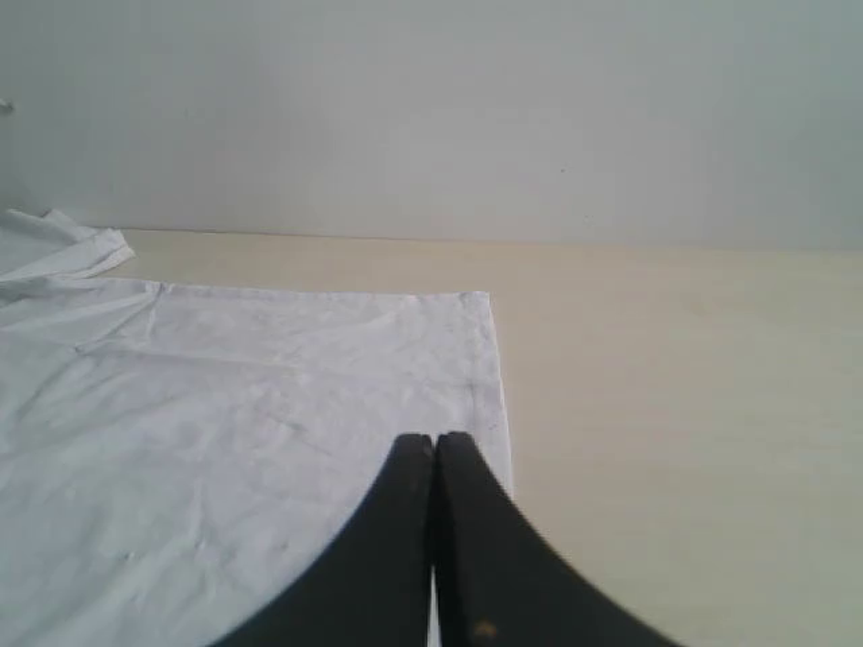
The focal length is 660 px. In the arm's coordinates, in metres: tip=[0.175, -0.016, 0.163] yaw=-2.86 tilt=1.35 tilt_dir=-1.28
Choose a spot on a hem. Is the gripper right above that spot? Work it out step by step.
Hem: pixel (484, 353)
Going straight down, the gripper lands: below the picture
Gap right in the picture ≈ 0.044 m
Gap up in the picture ≈ 0.319 m
Picture right, in the arm's axes = (cos(yaw), sin(yaw)) = (cos(-2.86), sin(-2.86)) = (-0.961, -0.278)
Picture up, in the arm's axes = (-sin(yaw), cos(yaw)) = (0.278, -0.961)
Move = gap right · picture right + gap up · picture up = 0.044 · (-0.961, -0.278) + 0.319 · (0.278, -0.961) = (0.046, -0.319) m
Goal = tip + move = (0.175, -0.016) + (0.046, -0.319) = (0.221, -0.335) m
Length of the move = √(0.046² + (-0.319)²) = 0.322 m
Lined up (within 0.02 m)? 0.322 ≥ 0.02, so no
